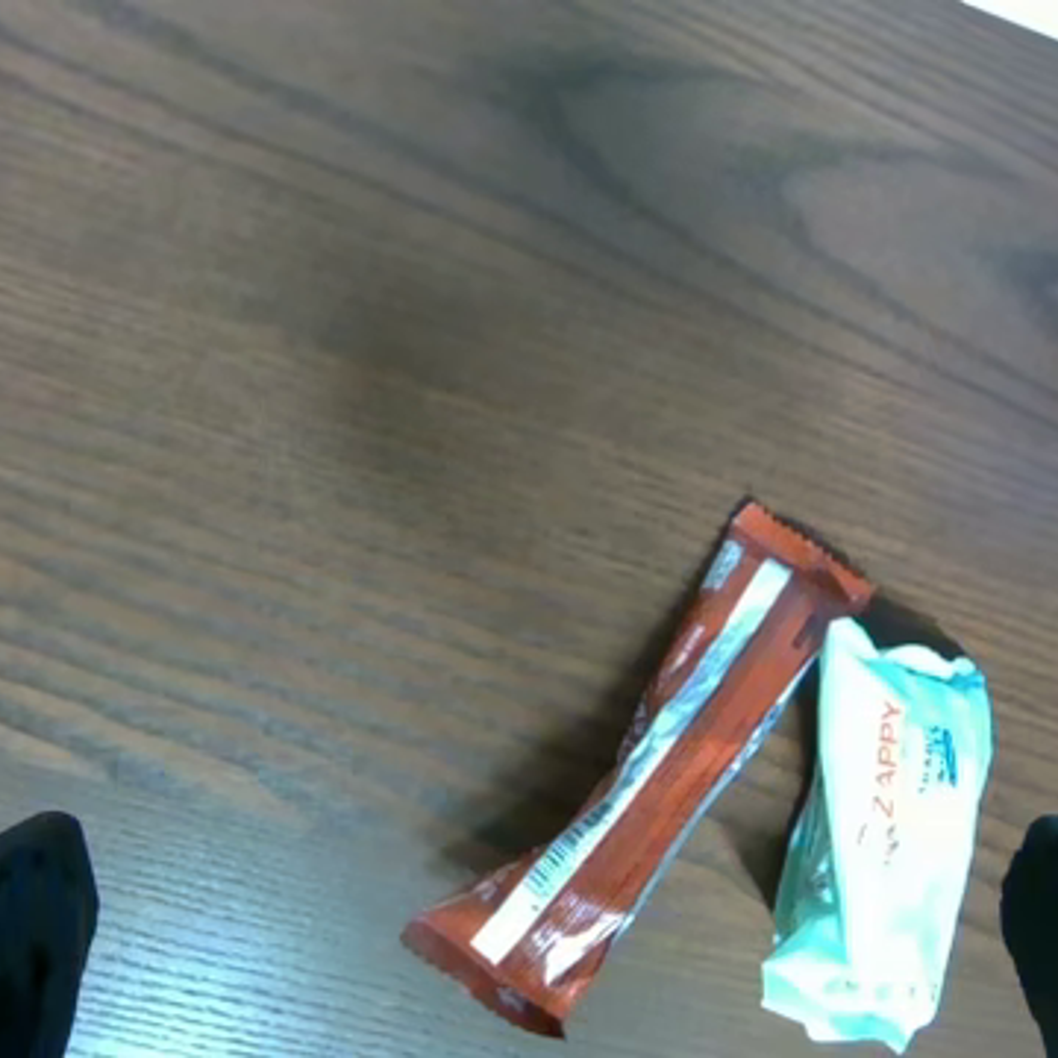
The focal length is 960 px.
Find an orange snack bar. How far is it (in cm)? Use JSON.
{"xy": [518, 936], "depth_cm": 25.4}
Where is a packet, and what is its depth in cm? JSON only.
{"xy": [877, 865], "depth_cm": 26.5}
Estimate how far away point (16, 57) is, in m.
0.298
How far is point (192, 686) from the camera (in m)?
0.282
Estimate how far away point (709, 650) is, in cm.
29.1
